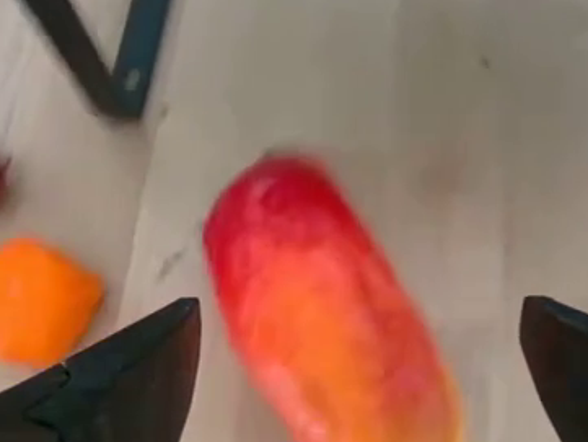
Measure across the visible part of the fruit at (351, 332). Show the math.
True size ~ 4.9 cm
Edge pixels: (259, 387), (410, 299)
Apparent size = sqrt((410 - 259)**2 + (387 - 299)**2) = 175 px
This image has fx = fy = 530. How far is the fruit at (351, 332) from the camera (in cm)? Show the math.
Depth = focal length * true size / apparent size = 530 * 4.9 / 175 = 14.8 cm
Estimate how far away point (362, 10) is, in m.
0.23
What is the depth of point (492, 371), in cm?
19.0
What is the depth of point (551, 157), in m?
0.22
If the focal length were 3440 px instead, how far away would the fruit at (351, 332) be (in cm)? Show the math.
Depth = focal length * true size / apparent size = 3440 * 4.9 / 175 = 96.3 cm
